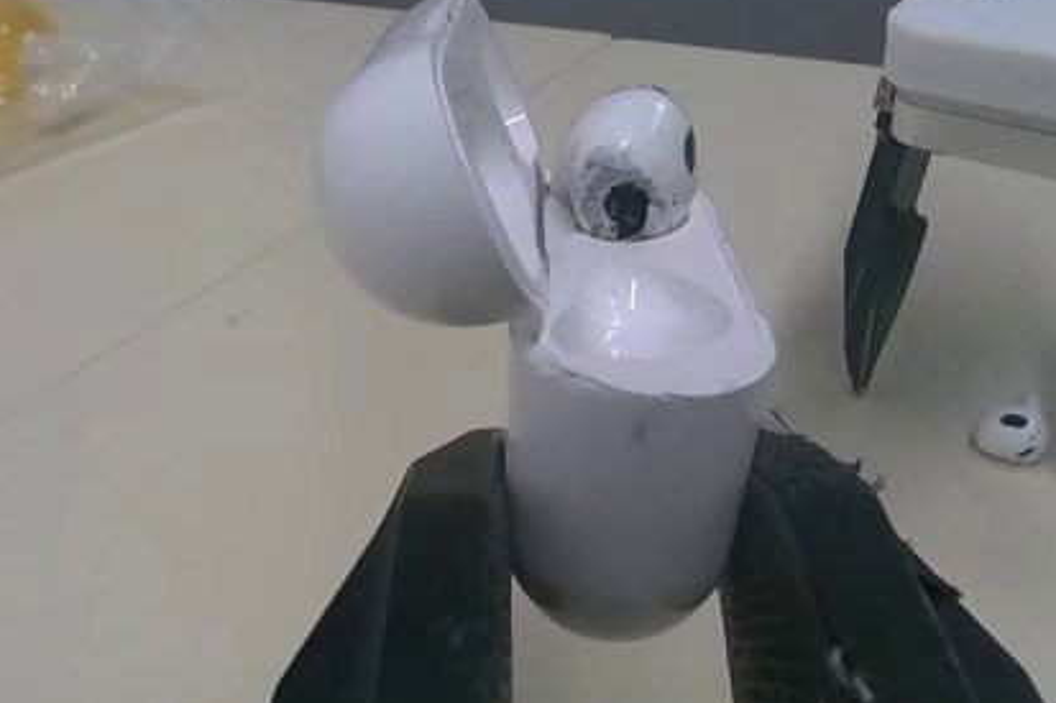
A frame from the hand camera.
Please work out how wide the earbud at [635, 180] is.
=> 0.010 m
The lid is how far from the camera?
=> 0.070 m
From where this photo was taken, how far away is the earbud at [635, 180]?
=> 0.079 m
